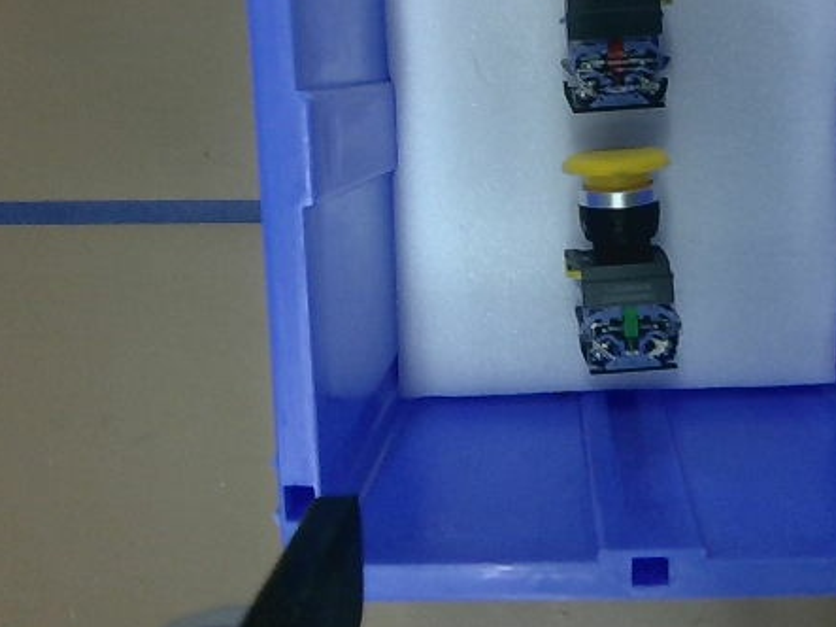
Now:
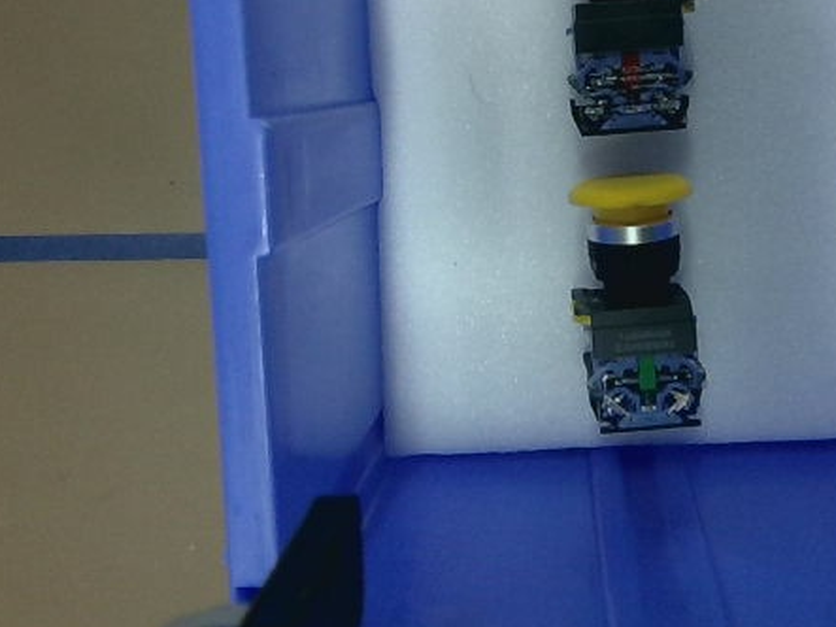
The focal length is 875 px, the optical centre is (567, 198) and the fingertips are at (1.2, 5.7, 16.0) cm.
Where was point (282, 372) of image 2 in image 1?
[321, 310]
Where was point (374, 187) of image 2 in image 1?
[390, 158]
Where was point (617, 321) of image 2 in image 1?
[604, 276]
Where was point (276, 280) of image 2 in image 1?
[316, 230]
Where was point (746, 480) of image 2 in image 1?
[718, 419]
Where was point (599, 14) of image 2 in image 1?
[588, 5]
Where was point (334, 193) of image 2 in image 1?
[359, 160]
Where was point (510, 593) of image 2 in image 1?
[511, 511]
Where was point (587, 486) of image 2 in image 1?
[579, 425]
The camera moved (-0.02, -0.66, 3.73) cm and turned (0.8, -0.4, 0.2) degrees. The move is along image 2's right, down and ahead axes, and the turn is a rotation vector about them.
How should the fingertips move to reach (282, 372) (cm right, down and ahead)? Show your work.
In image 1: (321, 310)
Lens distortion: small
Without the rotation = (321, 310) rotated by (-0.8, 0.4, -0.2) degrees = (328, 323)
Disparity in y = 323 - 372 = -49 px
Pixels from centre = 323 - 198 = 125 px
Depth = (focal length × move down - pixels from centre × move ahead) / disparity = (875 × (-0.66) - 125 × 3.73) / (-49) = (-577.5 - 466.25) / (-49) = -1043.75 / (-49) = 21.3 cm
Right of the camera = (x - centre x) × depth / focal length = (282 - 567) × 21.3 / 875 = -6.9 cm
Down from the camera = (y - centre y) × depth / focal length = (372 - 198) × 21.3 / 875 = 4.2 cm
From the fingertips = (right, down, depth) - fingertips = (-6.9, 4.2, 21.3) - (1.2, 5.7, 16.0) = (-8.1, -1.5, 5.3) cm
Between the fingers? no
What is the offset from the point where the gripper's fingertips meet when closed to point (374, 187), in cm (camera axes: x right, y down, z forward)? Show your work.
In image 1: (390, 158)
Lens distortion: small
Without the rotation = (390, 158) rotated by (-0.8, 0.4, -0.2) degrees = (396, 171)
Disparity in x = 396 - 374 = 22 px
Pixels from centre = 396 - 567 = -171 px
Depth = (focal length × move right - pixels from centre × move ahead) / disparity = (875 × (-0.02) - (-171) × 3.73) / 22 = (-17.5 - (-637.83)) / 22 = 620.33 / 22 = 28.2 cm
Right of the camera = (x - centre x) × depth / focal length = (374 - 567) × 28.2 / 875 = -6.2 cm
Down from the camera = (y - centre y) × depth / focal length = (187 - 198) × 28.2 / 875 = -0.4 cm
From the fingertips = (right, down, depth) - fingertips = (-6.2, -0.4, 28.2) - (1.2, 5.7, 16.0) = (-7.4, -6.1, 12.2) cm
Between the fingers? no
